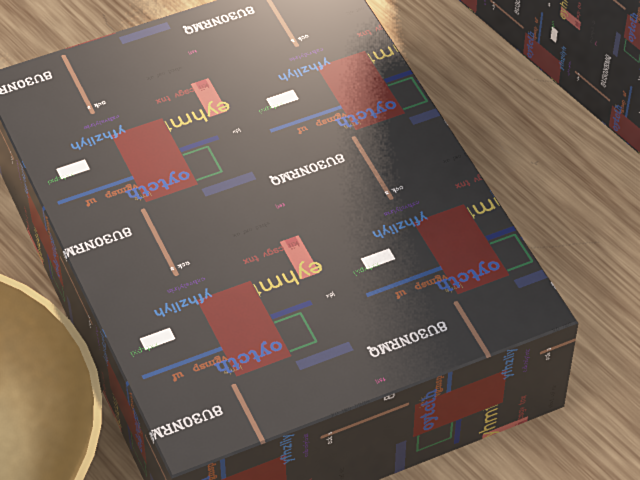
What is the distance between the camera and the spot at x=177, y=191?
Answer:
79.7cm
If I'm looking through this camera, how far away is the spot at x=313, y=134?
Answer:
81.6cm
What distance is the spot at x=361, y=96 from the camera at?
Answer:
82.9cm
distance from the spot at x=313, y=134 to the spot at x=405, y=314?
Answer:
9.6cm
